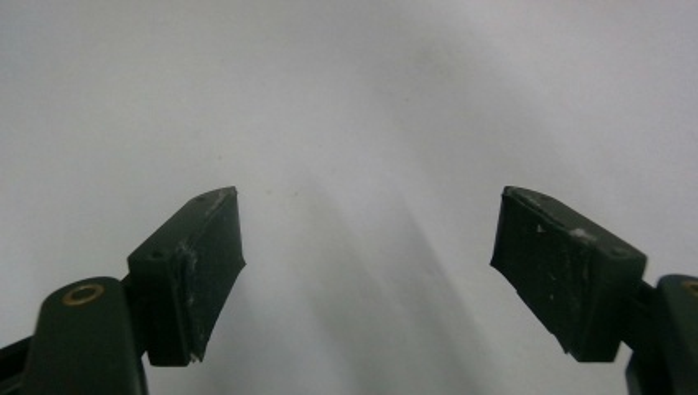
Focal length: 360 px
The camera is separated from the surface at (x=326, y=91) by 158 mm.
The z-distance from the camera to the surface at (x=418, y=195) is 145 mm.
Along the camera's viewing axis, the surface at (x=669, y=269) is 142 mm out.
The surface at (x=107, y=127) is at a depth of 146 mm.
The distance from the surface at (x=188, y=33) to the surface at (x=461, y=122) is 131 mm.
